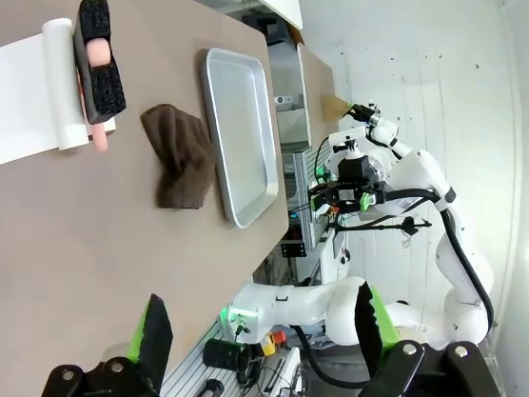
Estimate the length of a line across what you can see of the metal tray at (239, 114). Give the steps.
True size ≈ 37.2 cm
Edges: (229, 52), (255, 219)
Apparent size = sqrt((255 - 229)^2 + (219 - 52)^2) = 169 px
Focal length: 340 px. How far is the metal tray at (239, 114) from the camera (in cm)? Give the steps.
Distance from the camera = focal length * true size / apparent size = 340 * 37.2 / 169 = 74.8 cm
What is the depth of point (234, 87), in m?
0.739
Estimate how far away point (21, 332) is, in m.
0.268
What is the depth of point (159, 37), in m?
0.483
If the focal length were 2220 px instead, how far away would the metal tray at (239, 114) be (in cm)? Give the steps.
Distance from the camera = focal length * true size / apparent size = 2220 * 37.2 / 169 = 488.7 cm
